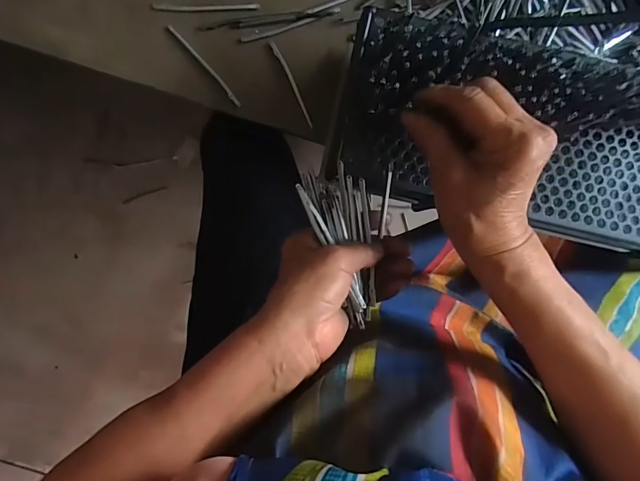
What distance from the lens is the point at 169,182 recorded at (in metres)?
0.969

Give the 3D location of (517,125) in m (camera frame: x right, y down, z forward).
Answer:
(0.115, -0.067, 0.247)

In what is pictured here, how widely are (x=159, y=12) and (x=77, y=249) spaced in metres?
0.685

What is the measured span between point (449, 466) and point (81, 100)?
899 mm

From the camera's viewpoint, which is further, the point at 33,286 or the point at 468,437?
the point at 33,286

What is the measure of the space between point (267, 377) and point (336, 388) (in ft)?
0.149

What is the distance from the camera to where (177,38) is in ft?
1.434

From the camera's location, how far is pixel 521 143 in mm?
243

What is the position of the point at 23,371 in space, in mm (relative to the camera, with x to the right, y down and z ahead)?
(-657, 290, 945)

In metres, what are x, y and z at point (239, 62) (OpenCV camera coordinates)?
(-0.083, -0.184, 0.440)

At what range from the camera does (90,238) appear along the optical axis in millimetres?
953

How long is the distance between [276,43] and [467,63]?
20.6 centimetres

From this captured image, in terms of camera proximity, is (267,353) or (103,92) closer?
(267,353)

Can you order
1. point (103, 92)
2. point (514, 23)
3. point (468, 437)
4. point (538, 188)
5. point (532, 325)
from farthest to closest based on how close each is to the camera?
point (103, 92)
point (514, 23)
point (538, 188)
point (532, 325)
point (468, 437)

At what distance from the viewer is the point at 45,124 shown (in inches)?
33.12

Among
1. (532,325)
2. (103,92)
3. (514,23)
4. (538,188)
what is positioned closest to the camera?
(532,325)

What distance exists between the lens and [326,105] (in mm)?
451

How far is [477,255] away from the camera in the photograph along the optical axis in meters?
0.282

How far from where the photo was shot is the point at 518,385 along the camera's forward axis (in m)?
0.348

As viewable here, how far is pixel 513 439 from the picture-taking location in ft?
0.847

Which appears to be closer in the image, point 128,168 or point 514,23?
point 514,23

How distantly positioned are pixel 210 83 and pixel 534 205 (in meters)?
0.336

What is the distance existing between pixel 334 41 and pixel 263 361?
0.335m
